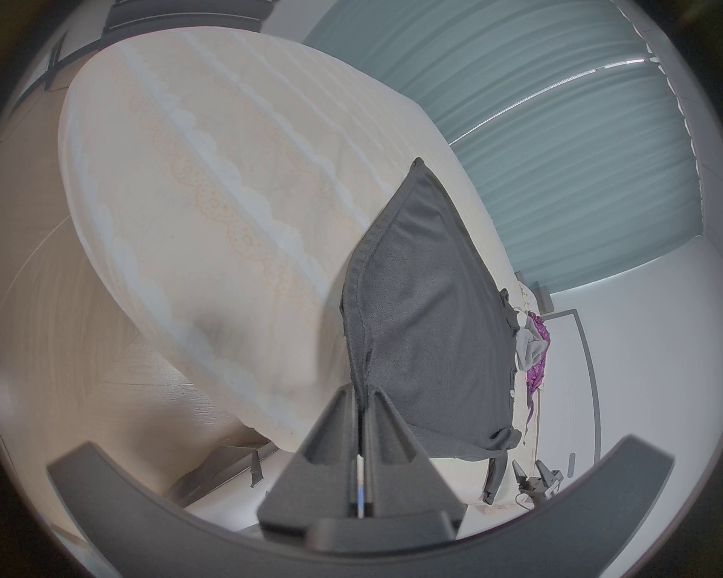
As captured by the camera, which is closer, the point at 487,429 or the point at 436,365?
the point at 436,365

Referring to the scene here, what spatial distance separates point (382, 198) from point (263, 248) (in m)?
0.146

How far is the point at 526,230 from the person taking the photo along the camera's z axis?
1321mm

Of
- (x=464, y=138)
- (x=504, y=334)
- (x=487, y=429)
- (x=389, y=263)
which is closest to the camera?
(x=389, y=263)

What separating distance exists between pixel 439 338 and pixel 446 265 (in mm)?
106

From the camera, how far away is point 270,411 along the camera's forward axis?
9.2cm

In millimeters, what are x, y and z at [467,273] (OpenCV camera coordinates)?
(180, -28, 306)

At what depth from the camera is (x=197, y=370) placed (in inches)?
2.93

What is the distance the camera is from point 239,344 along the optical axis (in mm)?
86

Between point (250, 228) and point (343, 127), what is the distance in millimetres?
194

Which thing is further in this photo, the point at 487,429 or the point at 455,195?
the point at 455,195

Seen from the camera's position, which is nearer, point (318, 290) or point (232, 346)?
point (232, 346)

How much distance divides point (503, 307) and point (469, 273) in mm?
249

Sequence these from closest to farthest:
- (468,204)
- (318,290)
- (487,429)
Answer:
1. (318,290)
2. (487,429)
3. (468,204)

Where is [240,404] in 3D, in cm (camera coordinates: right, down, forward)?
(-6.5, 6.2, 8.5)

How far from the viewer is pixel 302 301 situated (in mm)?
111

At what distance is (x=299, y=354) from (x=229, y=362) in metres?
0.038

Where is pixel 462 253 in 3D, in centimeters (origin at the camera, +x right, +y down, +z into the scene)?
(17.6, -6.2, 31.4)

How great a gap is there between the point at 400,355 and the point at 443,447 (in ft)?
0.403

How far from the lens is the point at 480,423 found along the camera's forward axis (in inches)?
8.90

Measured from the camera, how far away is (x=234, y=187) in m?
0.095

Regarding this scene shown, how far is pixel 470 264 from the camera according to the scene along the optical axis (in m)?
0.330

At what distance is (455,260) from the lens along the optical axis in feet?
0.912
